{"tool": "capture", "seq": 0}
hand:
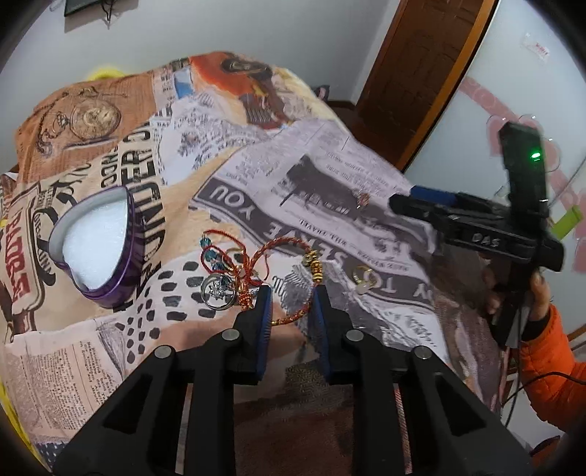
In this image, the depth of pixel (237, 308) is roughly 128 mm.
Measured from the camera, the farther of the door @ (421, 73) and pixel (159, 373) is the door @ (421, 73).
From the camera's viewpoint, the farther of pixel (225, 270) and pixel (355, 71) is pixel (355, 71).
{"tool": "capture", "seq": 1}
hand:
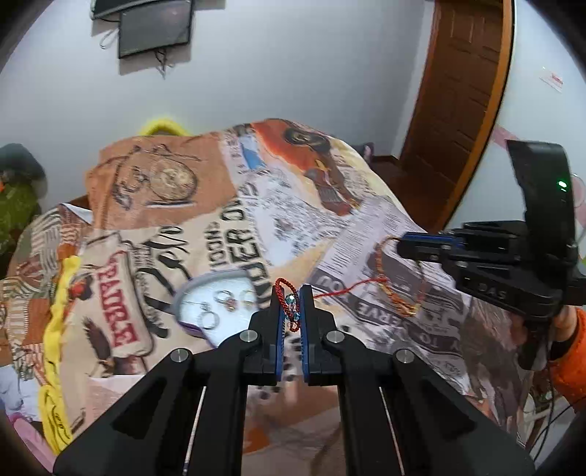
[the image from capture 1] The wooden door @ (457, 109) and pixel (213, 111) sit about 1829 mm from each other.
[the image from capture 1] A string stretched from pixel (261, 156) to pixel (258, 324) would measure 632 mm.
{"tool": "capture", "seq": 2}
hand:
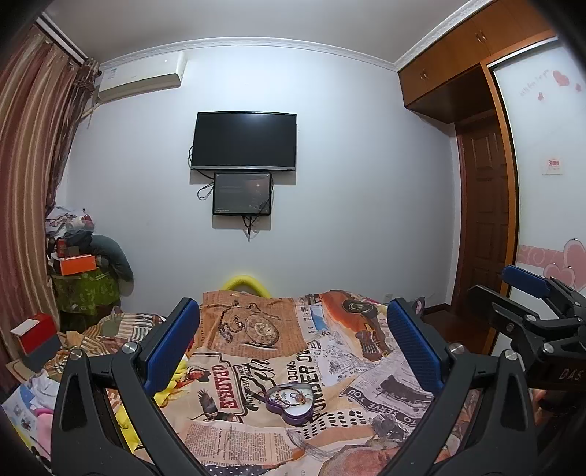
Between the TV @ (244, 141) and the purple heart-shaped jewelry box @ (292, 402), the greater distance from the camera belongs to the TV.
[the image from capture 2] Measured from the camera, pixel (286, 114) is 1473 mm away.
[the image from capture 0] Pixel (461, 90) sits 677 mm from the camera.
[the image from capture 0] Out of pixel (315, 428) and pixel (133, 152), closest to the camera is pixel (315, 428).
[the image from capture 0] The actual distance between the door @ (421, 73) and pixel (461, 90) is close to 799 mm.
